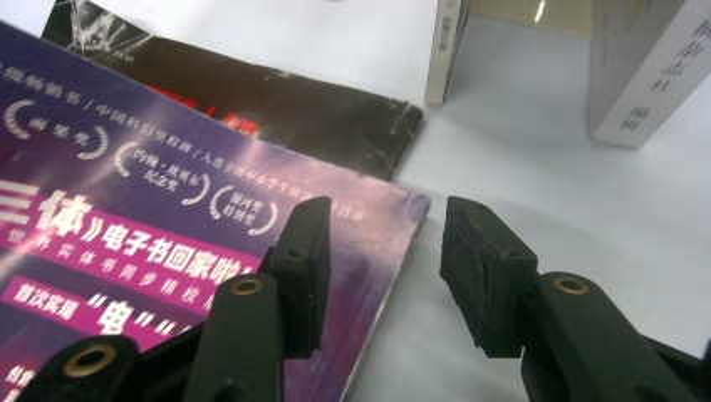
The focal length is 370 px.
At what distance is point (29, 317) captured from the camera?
0.429ft

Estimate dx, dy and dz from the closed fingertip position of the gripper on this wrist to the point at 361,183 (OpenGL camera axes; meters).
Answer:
(-0.007, 0.015, -0.004)

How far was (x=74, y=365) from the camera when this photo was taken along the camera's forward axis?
5.2 cm

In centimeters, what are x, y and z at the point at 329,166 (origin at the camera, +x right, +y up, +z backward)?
(-0.8, 1.2, -12.2)

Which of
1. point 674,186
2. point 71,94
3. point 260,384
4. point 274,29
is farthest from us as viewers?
point 274,29

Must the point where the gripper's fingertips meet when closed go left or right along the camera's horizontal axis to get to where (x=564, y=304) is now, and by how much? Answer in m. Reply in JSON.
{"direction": "right", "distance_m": 0.026}

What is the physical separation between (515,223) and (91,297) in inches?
5.74

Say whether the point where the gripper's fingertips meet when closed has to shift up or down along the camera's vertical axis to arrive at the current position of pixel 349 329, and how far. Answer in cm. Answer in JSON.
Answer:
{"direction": "down", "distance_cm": 2.5}

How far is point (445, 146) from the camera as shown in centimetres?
14.7

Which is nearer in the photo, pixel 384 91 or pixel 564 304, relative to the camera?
pixel 564 304

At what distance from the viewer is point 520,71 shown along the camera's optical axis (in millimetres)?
156

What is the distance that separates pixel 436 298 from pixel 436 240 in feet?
0.07

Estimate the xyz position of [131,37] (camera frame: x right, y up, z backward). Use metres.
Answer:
(-0.126, 0.094, -0.204)

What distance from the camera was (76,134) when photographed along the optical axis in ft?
0.49

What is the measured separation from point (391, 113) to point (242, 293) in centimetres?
11.0

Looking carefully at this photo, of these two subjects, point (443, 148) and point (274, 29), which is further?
point (274, 29)

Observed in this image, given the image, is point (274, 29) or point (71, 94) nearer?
point (71, 94)

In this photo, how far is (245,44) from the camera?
0.20 m

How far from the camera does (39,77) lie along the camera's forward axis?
149 mm

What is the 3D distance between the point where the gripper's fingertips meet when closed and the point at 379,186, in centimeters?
1.4

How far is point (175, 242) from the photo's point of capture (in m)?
0.12

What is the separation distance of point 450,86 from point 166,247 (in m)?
0.13

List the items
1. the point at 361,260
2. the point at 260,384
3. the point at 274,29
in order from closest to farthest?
the point at 260,384 → the point at 361,260 → the point at 274,29

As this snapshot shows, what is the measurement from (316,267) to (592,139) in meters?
0.12

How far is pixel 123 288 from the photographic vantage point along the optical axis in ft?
0.39

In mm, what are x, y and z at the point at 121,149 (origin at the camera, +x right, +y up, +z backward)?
(-93, 21, -145)

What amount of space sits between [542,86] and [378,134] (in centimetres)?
7.1
